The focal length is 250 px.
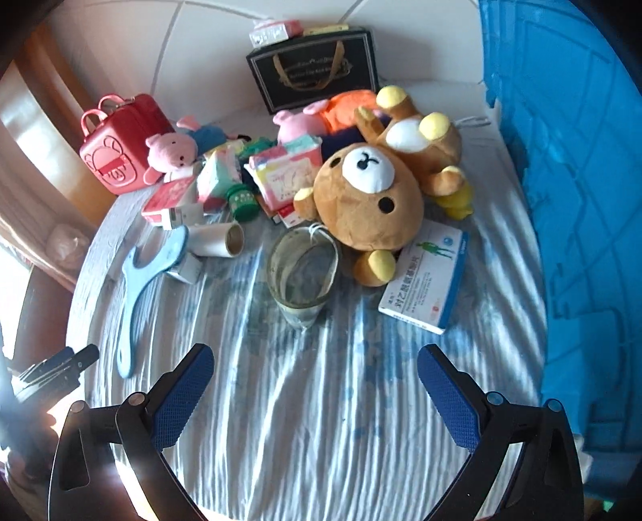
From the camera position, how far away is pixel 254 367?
0.24 meters

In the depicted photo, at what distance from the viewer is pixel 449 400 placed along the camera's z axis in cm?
7.5

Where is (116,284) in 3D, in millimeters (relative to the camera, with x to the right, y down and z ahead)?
(-397, 22, 374)

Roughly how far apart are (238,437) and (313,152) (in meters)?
0.32

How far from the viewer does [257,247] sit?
0.32 meters

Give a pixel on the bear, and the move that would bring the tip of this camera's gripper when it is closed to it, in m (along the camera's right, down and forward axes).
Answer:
[368,200], offset (0.044, -0.099, 0.072)

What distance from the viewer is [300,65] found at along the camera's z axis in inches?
15.50

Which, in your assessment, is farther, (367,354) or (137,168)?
(137,168)

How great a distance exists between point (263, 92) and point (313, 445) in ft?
2.15

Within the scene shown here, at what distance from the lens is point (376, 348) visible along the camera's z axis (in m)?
0.22

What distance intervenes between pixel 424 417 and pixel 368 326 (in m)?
0.11

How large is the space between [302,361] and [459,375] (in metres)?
0.18

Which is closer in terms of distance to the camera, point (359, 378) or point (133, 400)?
point (133, 400)

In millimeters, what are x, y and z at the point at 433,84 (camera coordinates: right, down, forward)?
(313, -505, 459)

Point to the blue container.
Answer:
[582, 180]

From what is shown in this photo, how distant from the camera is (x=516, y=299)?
7.84 inches

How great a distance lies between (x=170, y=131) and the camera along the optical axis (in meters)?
0.45

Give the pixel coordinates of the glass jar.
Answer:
(303,275)

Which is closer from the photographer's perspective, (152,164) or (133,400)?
(133,400)

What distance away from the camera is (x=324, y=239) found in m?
0.27
